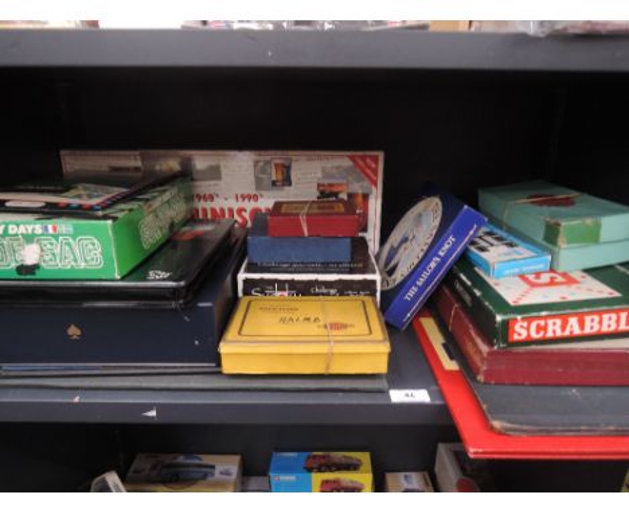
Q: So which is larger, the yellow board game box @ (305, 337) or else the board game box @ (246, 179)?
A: The board game box
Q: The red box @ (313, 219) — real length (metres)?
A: 0.098 metres
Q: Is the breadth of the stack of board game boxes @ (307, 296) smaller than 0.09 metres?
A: No
